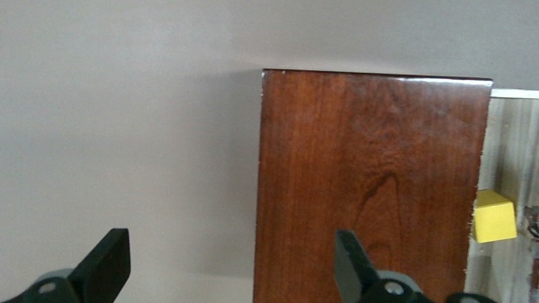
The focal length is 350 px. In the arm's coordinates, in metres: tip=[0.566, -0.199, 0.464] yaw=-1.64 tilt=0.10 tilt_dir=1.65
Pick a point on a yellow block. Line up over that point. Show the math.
Yellow block: at (494, 209)
Where the gripper would land: (267, 145)
Offset right in the image ≈ 0.286 m
Offset up in the image ≈ -0.092 m
Image right, in the arm's axes = (cos(yaw), sin(yaw)) = (cos(-1.64), sin(-1.64)) = (-0.069, -0.998)
Image up, in the arm's axes = (-sin(yaw), cos(yaw)) = (0.998, -0.069)
Move = offset right × image right + offset up × image up = 0.286 × (-0.069, -0.998) + (-0.092) × (0.998, -0.069) = (-0.112, -0.279) m
New position = tip + move = (0.566, -0.199) + (-0.112, -0.279) = (0.454, -0.478) m
Distance to move = √((-0.112)² + (-0.279)²) = 0.301 m
Lined up already (within 0.02 m)? 0.301 ≥ 0.02, so no
